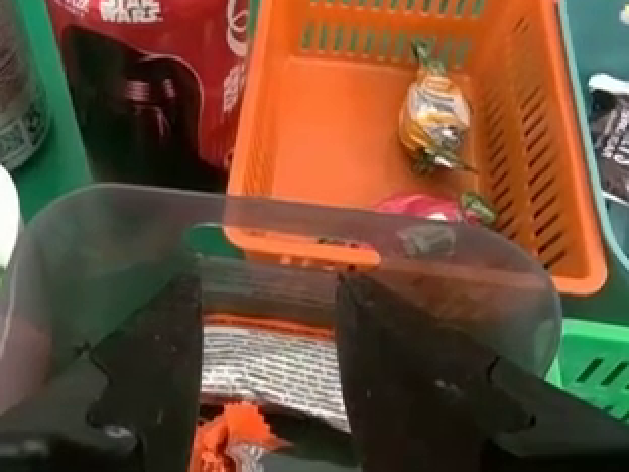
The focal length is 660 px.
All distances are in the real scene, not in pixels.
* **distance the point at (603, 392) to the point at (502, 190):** 82 mm
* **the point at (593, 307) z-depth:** 214 mm
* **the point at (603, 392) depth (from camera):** 221 mm
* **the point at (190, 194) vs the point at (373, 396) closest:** the point at (373, 396)
